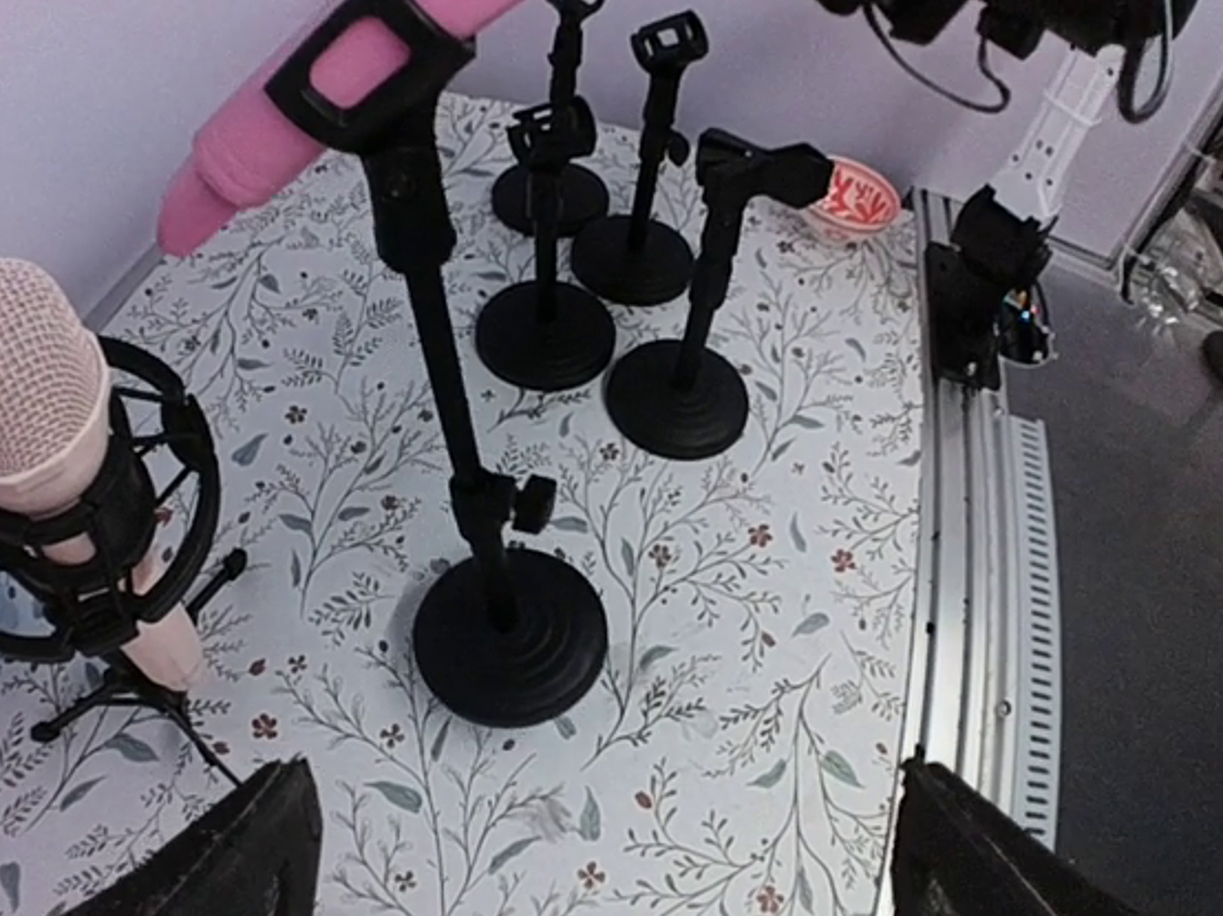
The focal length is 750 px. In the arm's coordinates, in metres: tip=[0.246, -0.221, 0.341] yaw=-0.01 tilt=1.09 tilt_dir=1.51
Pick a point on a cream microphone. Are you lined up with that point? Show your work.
Cream microphone: pixel (12, 376)
Spot straight below the gripper: (536, 893)
Error right in the image ~ -0.122 m
Error up in the image ~ 0.066 m
Image right, in the arm's axes = (cos(yaw), sin(yaw)) = (cos(-0.01), sin(-0.01)) = (1.000, -0.010)
Image up, in the arm's axes = (-sin(yaw), cos(yaw)) = (0.010, 1.000)
Move = error right * image right + error up * image up = -0.122 * (1.000, -0.010) + 0.066 * (0.010, 1.000) = (-0.121, 0.067) m
Target = tip + move = (0.246, -0.221) + (-0.121, 0.067) = (0.125, -0.154) m
Length of the move = sqrt((-0.121)**2 + 0.067**2) = 0.138 m
Lined up (within 0.02 m)? 0.138 >= 0.02, so no
